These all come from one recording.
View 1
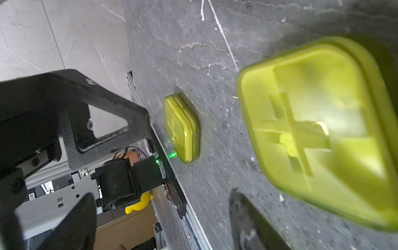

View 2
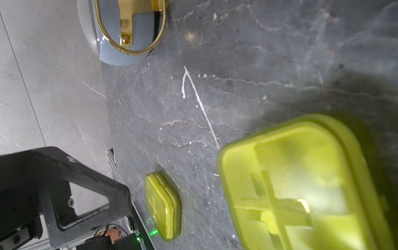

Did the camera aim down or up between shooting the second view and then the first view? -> down
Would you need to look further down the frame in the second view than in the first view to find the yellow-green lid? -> yes
